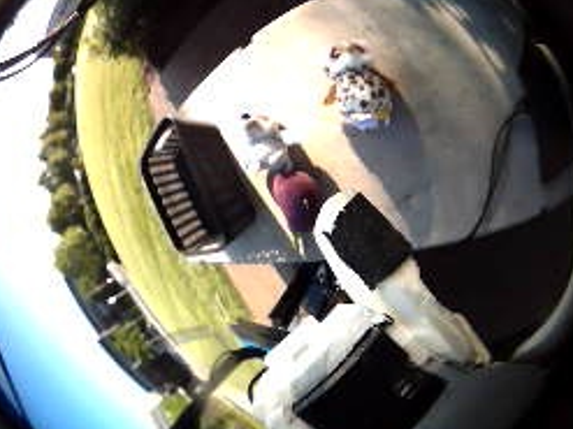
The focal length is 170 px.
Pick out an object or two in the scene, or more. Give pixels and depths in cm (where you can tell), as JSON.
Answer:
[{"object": "dark red toy", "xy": [298, 198], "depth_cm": 32.9}, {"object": "black slatted container", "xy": [193, 184]}, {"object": "small white toy", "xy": [267, 142], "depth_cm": 32.9}, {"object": "spotted plush toy", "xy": [363, 89], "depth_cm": 21.4}]

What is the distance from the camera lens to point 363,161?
1.066ft

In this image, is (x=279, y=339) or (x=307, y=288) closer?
(x=279, y=339)

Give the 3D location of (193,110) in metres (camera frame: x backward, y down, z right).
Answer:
(-0.456, -0.331, -0.288)

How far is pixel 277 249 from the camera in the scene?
20.67 inches

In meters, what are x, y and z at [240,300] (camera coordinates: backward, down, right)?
(-1.869, 0.994, -0.519)

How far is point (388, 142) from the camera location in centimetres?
28.9

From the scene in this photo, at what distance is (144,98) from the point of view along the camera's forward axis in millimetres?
1278

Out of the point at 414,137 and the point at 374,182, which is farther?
the point at 374,182

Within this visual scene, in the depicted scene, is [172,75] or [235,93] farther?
[172,75]

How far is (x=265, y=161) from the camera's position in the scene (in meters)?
0.345

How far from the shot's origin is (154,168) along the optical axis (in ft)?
1.640

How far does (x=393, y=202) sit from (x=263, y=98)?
36.4cm

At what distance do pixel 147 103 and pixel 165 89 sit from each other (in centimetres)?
44.7

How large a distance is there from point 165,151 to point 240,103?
32.2 centimetres

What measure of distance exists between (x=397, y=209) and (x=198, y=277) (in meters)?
2.390

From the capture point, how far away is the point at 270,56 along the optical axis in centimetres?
30.6

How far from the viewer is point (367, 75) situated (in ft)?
0.673
